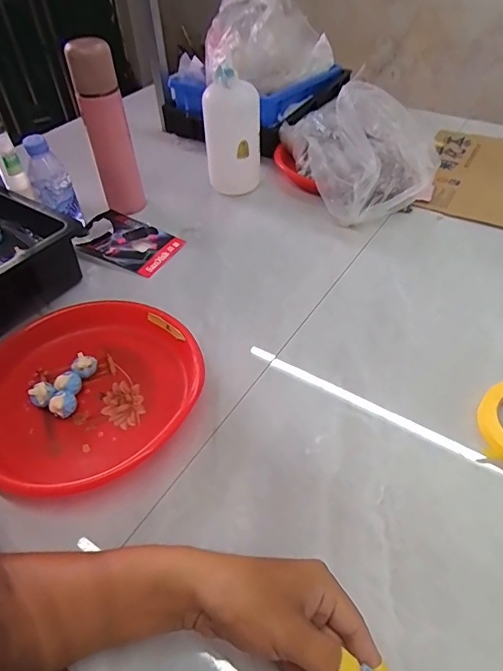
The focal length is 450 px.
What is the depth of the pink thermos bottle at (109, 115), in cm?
72.0
